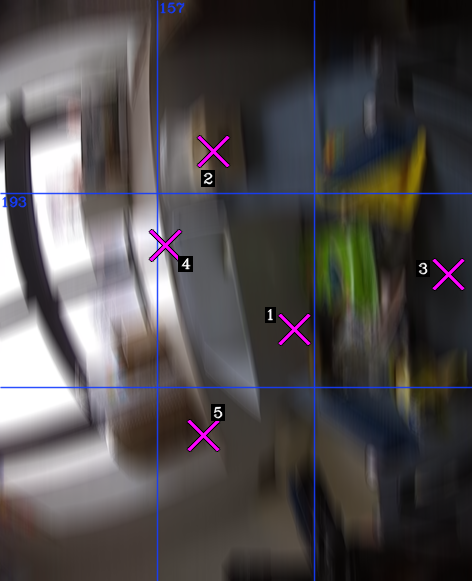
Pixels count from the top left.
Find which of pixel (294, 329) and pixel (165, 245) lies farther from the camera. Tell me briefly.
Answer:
Depth comparison of pixel (294, 329) and pixel (165, 245): the farther is pixel (165, 245).
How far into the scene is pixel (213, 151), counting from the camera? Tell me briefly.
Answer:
Pixel (213, 151) has a depth from the camera of 13.3 in.
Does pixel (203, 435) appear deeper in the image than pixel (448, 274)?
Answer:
yes
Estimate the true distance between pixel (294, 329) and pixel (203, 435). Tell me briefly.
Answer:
The real-world distance between pixel (294, 329) and pixel (203, 435) is approximately 35.4 in.
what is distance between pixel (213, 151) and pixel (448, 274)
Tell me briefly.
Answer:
Measured in 3D, the distance from pixel (213, 151) to pixel (448, 274) is 14.3 in.
